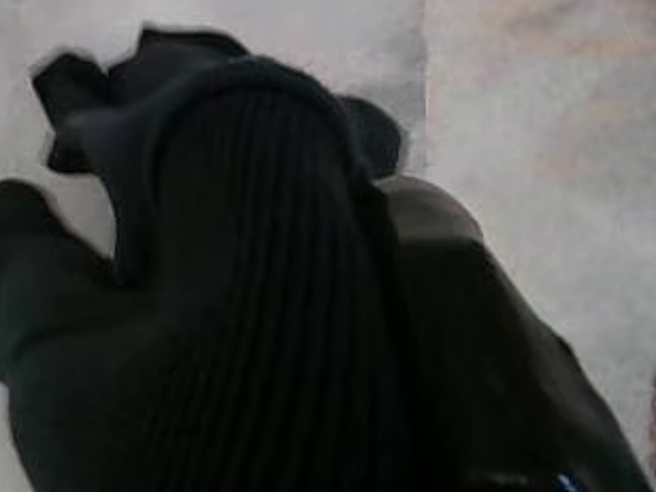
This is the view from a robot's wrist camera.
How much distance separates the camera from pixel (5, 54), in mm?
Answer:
Pixel (5, 54) sits about 645 millimetres away.
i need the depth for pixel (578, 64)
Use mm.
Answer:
Pixel (578, 64) sits about 704 millimetres away.
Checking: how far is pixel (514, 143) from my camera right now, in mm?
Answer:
698 millimetres, roughly.
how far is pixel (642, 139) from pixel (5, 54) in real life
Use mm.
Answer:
My estimate is 513 millimetres.
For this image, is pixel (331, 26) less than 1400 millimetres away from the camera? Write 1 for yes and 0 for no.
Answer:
1
